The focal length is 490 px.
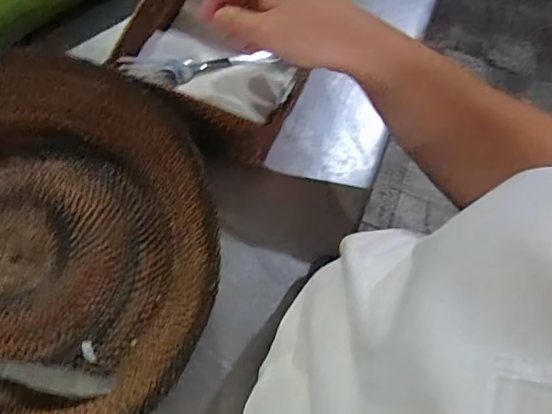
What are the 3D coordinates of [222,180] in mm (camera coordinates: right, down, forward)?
(-50, -23, 434)

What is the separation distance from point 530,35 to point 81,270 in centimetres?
188.3

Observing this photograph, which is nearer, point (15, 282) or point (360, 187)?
point (15, 282)

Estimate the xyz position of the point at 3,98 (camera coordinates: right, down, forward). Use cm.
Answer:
(-23.8, -9.5, 39.8)

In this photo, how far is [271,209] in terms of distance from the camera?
1.443 feet

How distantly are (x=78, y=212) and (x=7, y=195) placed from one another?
0.064m

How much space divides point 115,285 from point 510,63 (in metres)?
1.769

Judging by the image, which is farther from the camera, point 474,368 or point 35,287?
point 35,287

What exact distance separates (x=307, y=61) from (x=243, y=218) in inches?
5.57

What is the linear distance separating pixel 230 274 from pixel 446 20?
1.629 meters

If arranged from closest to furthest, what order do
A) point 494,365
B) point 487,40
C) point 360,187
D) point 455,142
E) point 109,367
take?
1. point 494,365
2. point 109,367
3. point 455,142
4. point 360,187
5. point 487,40

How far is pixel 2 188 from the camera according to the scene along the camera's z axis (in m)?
0.380

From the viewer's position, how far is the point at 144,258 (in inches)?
15.12

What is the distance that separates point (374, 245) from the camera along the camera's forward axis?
0.359m

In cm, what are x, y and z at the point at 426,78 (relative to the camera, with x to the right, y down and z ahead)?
(10.0, -8.7, 36.5)

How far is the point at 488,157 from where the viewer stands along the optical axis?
399 millimetres

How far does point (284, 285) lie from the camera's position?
0.411 meters

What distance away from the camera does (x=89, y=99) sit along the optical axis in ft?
1.323

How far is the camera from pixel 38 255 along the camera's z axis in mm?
364

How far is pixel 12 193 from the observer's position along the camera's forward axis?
14.95 inches

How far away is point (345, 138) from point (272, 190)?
8.8 cm

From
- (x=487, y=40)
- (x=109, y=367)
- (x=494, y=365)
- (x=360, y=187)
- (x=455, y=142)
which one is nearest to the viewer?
(x=494, y=365)
